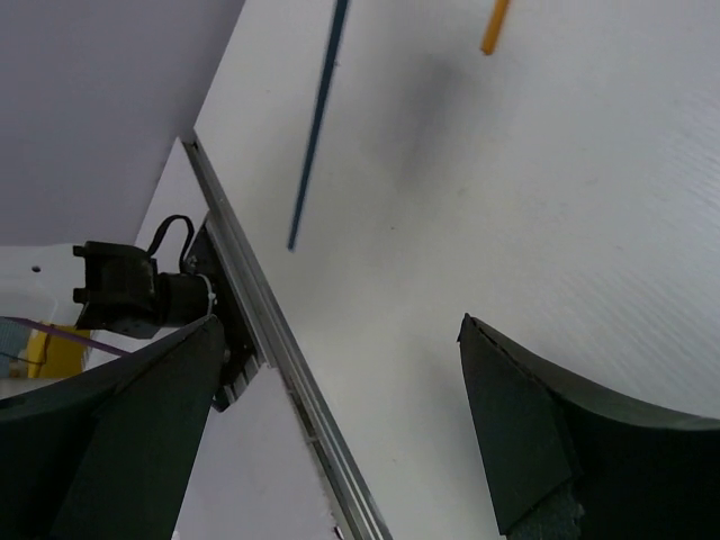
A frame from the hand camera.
Determine the additional camera distance of pixel (117, 180) over pixel (698, 72).
(a) 27.7 cm
(b) 49.0 cm
(c) 15.6 cm
=> (b)
Determine the additional camera distance of pixel (253, 451) over pixel (365, 352).
(a) 18.0 cm
(b) 9.5 cm
=> (b)
Determine the additional camera distance of pixel (698, 86) over pixel (87, 424).
(a) 20.5 cm
(b) 12.8 cm
=> (b)
